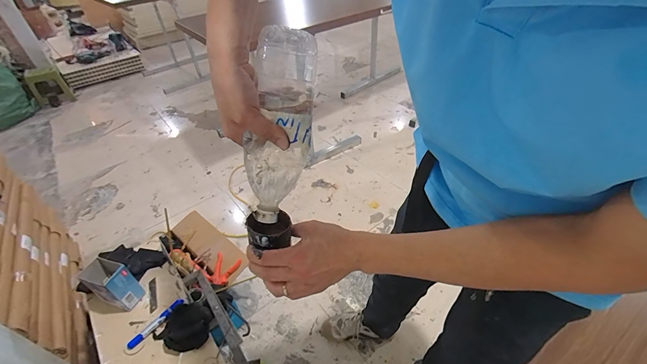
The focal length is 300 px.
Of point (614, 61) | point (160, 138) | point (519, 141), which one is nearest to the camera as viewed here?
point (614, 61)

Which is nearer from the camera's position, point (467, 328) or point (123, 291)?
point (467, 328)

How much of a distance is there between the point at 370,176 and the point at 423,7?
165.7cm

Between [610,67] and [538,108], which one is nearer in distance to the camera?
[610,67]

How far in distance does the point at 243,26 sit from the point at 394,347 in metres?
1.165

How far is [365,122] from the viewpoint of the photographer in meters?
2.369

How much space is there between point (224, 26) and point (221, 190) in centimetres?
164.6

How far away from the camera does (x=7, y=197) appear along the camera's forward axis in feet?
3.616

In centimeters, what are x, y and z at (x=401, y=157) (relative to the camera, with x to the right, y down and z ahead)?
(52.7, -16.6, 202.3)

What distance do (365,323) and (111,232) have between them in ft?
4.812

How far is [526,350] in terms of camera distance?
482 mm

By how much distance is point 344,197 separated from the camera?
1.758m

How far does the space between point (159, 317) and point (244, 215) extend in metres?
1.001

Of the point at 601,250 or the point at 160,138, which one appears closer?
the point at 601,250

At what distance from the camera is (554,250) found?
0.265 m

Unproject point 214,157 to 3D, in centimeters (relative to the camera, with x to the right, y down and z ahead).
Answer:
(-78.1, -17.6, 215.5)

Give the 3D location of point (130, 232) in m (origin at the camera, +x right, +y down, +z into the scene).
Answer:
(-1.072, 0.280, 1.674)

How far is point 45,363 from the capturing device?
75.1 cm

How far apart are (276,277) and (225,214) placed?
1.407 metres

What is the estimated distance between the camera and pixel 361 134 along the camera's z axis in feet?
7.337

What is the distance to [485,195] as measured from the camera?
36.1 cm

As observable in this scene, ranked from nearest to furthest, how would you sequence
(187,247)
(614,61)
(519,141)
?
(614,61) → (519,141) → (187,247)

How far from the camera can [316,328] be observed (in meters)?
1.203
